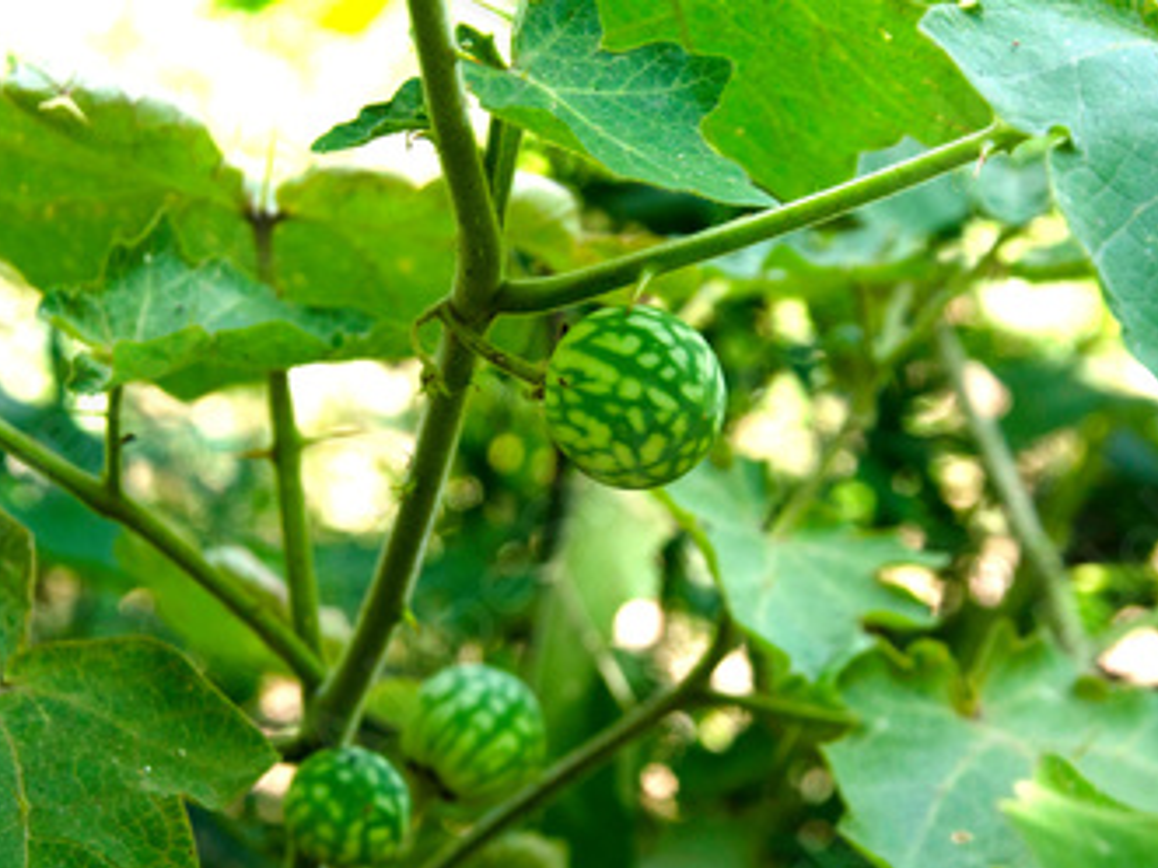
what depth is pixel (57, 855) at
approx. 34.3 centimeters

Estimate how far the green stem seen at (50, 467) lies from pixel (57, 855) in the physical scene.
approx. 6.4 centimeters

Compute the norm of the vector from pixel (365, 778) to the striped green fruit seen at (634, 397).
approx. 8.8 centimeters

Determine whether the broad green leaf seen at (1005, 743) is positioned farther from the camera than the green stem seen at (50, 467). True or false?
true

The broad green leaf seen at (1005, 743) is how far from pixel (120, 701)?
approx. 16.6 centimeters

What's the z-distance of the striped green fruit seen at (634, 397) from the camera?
approx. 32.6 centimeters

